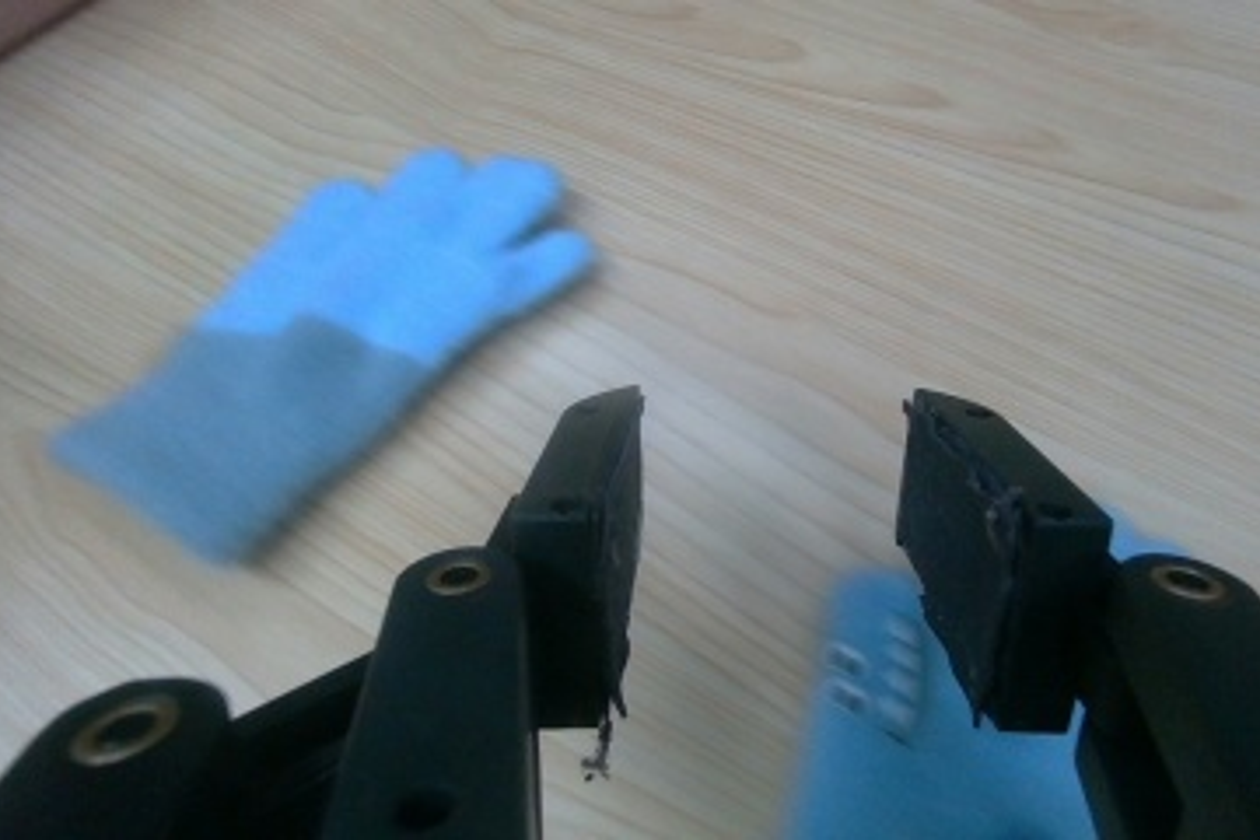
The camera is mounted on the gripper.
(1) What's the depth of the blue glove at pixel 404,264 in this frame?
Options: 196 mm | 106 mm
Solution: 196 mm
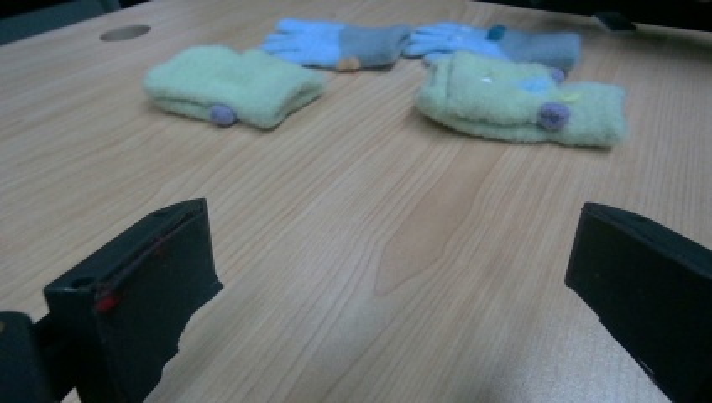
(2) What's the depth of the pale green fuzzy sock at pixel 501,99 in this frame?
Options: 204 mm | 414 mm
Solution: 204 mm
